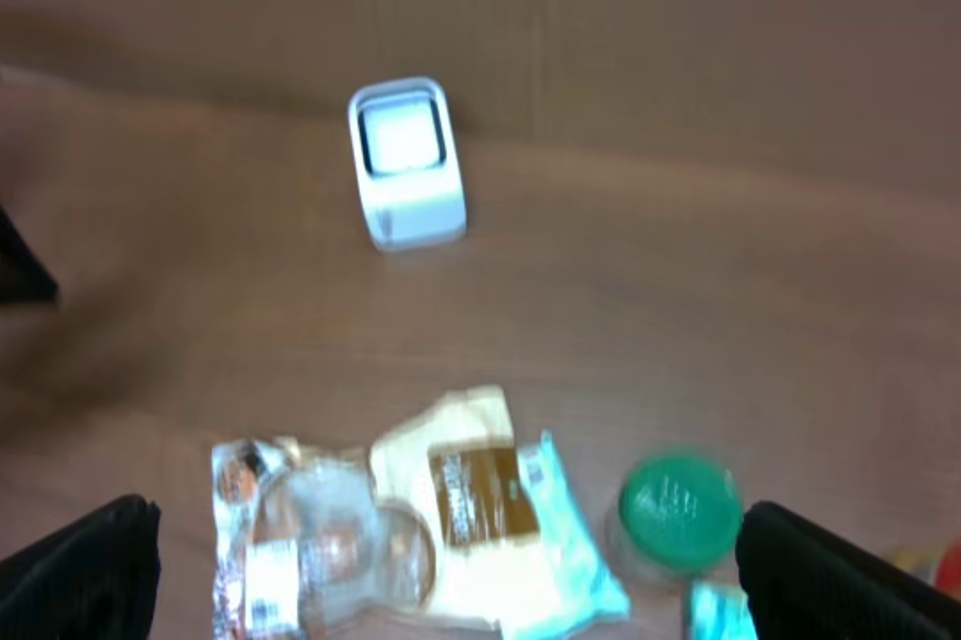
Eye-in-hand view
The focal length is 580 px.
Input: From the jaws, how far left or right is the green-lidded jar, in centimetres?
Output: Right: 11.7 centimetres
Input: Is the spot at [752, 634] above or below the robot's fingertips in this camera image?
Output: Below
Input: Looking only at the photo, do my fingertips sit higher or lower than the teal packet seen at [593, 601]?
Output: Higher
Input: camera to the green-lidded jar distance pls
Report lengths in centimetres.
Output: ~32.1 centimetres
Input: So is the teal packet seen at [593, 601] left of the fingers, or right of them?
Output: Right
